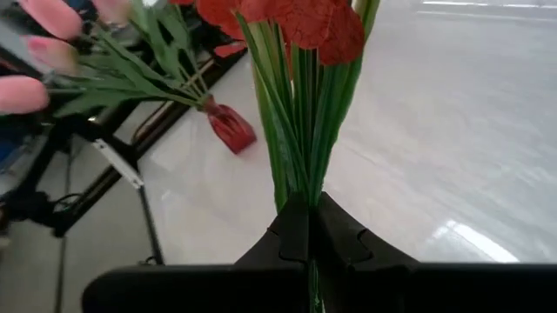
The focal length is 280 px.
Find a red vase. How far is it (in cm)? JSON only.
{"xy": [232, 129], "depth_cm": 50.8}
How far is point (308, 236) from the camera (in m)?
0.072
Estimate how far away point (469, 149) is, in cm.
31.5
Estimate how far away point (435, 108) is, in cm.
36.8
